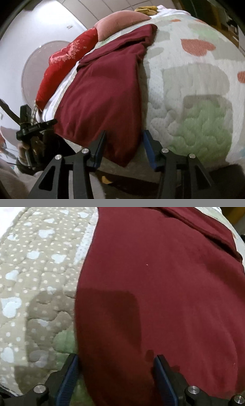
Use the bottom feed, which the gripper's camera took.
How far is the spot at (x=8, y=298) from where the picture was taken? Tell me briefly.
10.7cm.
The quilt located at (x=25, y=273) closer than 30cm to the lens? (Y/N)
Y
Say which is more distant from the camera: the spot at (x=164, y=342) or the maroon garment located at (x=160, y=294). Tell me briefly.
The maroon garment located at (x=160, y=294), by depth.
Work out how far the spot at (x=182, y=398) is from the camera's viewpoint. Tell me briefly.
Estimated at 6.9cm.
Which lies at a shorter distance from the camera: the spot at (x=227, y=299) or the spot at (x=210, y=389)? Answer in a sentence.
I'd say the spot at (x=210, y=389).
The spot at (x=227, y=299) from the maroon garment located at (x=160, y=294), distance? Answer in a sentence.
It comes to 12.8cm.
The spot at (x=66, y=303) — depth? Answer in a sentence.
The camera is 12.7cm from the spot at (x=66, y=303).
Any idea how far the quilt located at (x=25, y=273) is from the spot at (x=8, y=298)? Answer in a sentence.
It comes to 2.8cm.
